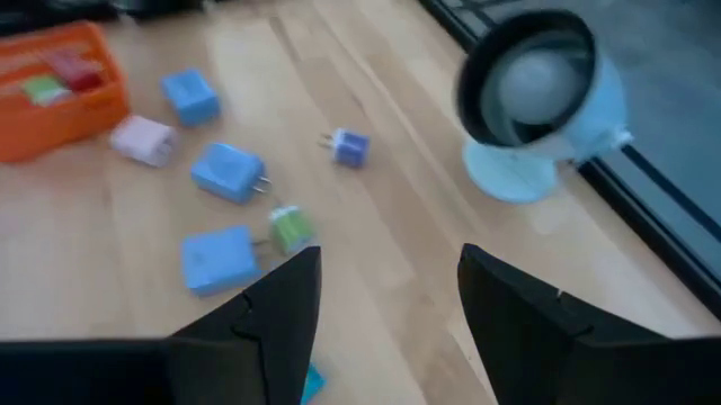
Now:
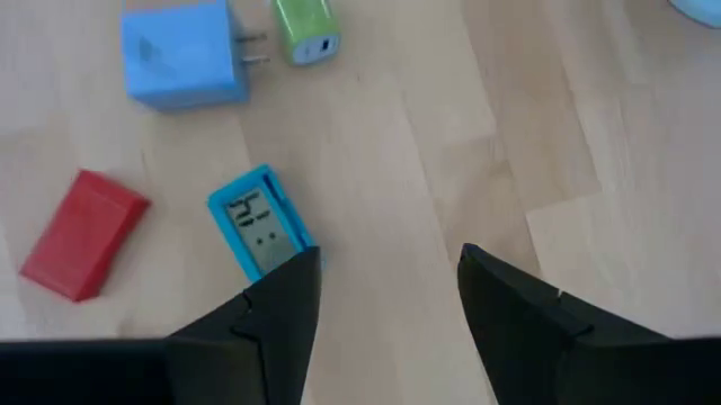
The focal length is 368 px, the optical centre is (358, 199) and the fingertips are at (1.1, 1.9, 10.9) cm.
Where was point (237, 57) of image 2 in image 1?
[254, 254]
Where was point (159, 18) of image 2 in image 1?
[206, 237]
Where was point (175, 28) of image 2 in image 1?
[216, 242]
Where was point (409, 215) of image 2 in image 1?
[375, 339]
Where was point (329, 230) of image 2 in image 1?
[326, 362]
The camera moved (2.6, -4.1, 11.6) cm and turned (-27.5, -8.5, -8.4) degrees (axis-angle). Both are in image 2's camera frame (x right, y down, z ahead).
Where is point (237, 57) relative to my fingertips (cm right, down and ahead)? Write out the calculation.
Match in image 1: (254, 254)
Lens distortion: small
Corrected for the turn = (254, 254) rotated by (27.5, 8.5, 8.4) degrees = (314, 61)
Parallax in x = 314 - 237 = 77 px
Pixels from centre = 314 - 358 = -44 px
Depth = (focal length * move right - pixels from centre * move ahead) / parallax = (368 * 2.6 - (-44) * 11.6) / 77 = (956.8 - (-510.4)) / 77 = 1467.2 / 77 = 19.1 cm
Right of the camera = (x - centre x) * depth / focal length = (237 - 358) * 19.1 / 368 = -6.3 cm
Down from the camera = (y - centre y) * depth / focal length = (57 - 199) * 19.1 / 368 = -7.4 cm
Offset = (right, down, depth) - fingertips = (-6.3, -7.4, 19.1) - (1.1, 1.9, 10.9) = (-7.4, -9.3, 8.2) cm
Between the fingers? no
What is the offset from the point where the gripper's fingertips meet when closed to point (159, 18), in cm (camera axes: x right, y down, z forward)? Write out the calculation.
Match in image 1: (206, 237)
Lens distortion: small
Corrected for the turn = (206, 237) rotated by (27.5, 8.5, 8.4) degrees = (267, 36)
Parallax in x = 267 - 159 = 108 px
Pixels from centre = 267 - 358 = -91 px
Depth = (focal length * move right - pixels from centre * move ahead) / parallax = (368 * 2.6 - (-91) * 11.6) / 108 = (956.8 - (-1055.6)) / 108 = 2012.4 / 108 = 18.6 cm
Right of the camera: about -10.2 cm
Down from the camera: about -9.3 cm
Offset = (right, down, depth) - fingertips = (-10.2, -9.3, 18.6) - (1.1, 1.9, 10.9) = (-11.3, -11.2, 7.7) cm
Between the fingers? no
